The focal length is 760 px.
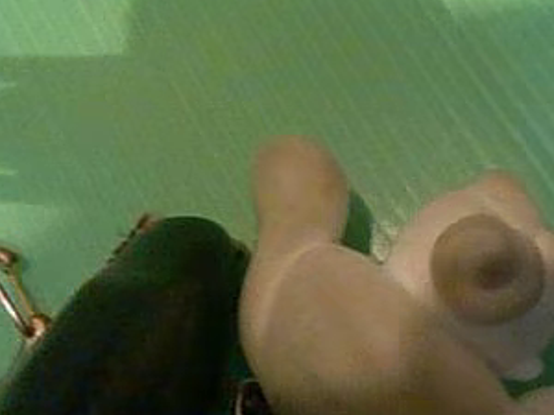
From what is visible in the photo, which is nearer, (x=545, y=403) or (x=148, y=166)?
(x=545, y=403)

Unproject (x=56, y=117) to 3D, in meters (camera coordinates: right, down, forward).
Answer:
(-0.033, -0.014, 0.122)

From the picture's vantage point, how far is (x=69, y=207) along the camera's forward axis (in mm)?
117

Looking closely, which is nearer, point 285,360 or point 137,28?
point 285,360

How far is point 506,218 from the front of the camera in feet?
0.289

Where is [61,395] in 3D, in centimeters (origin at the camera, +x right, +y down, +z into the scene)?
(-1.7, 1.5, 6.6)

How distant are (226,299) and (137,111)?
0.140ft

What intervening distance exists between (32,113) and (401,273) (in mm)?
68

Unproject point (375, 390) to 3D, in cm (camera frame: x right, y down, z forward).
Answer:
(1.0, 1.9, 7.7)

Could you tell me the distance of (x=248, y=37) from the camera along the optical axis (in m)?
0.120

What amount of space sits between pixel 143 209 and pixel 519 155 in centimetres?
5.6

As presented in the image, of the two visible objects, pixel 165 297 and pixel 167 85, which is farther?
pixel 167 85

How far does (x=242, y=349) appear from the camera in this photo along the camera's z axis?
8.7 centimetres

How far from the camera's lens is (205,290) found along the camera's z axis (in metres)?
0.085

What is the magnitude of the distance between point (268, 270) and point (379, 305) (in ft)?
0.044

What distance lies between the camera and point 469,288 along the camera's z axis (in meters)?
0.081

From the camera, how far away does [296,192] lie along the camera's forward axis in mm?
92

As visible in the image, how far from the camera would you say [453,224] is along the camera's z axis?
0.085 metres

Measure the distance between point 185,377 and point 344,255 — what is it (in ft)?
0.069

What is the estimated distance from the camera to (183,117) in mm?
118

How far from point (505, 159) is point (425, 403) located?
0.148ft
